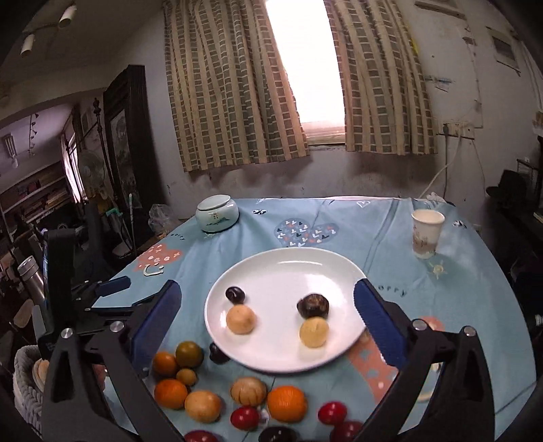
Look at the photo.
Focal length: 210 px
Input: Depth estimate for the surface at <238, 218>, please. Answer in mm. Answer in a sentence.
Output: Relative to the camera, the surface at <238, 218> sits at a depth of 673mm.
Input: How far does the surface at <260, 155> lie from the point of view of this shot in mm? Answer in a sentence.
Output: From the viewpoint of this photo, the surface at <260, 155> is 1019mm away.
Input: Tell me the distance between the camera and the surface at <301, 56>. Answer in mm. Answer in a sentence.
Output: The picture puts the surface at <301, 56> at a depth of 857mm.
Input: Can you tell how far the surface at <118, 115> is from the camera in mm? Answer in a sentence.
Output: The surface at <118, 115> appears at a camera distance of 1273mm.
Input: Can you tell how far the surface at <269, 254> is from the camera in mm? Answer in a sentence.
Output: The range from the camera to the surface at <269, 254> is 414mm.
